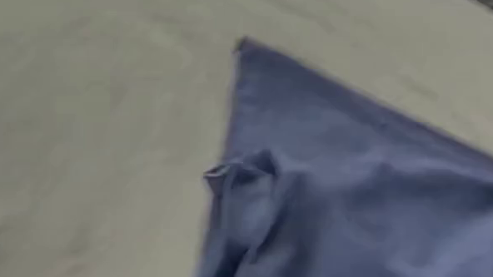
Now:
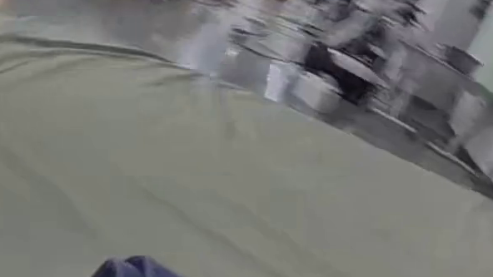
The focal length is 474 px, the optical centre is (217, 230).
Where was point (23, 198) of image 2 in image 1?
out of view
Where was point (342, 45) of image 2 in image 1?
out of view
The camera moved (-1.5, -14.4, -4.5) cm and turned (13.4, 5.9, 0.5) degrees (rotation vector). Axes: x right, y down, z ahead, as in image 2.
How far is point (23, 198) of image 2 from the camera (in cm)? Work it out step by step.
Match in image 1: out of view, so can't triangulate
Depth by eye ≈ 44.4 cm
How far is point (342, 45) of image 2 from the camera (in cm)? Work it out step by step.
Match in image 1: out of view, so can't triangulate
Depth by eye ≈ 390.4 cm
